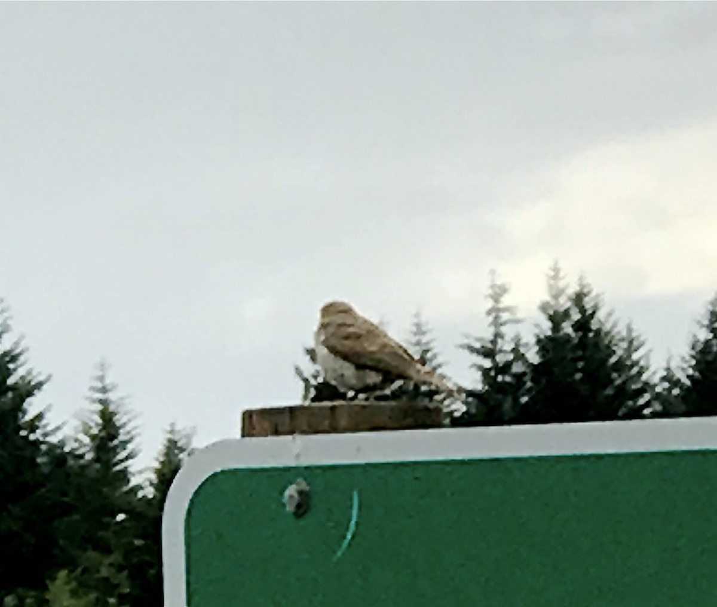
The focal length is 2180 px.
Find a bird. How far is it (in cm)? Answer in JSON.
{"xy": [366, 354], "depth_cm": 190.9}
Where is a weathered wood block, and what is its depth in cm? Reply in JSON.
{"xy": [339, 417], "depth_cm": 146.7}
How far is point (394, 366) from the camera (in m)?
1.912
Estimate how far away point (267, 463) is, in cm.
133.1
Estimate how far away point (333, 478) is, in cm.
131.9
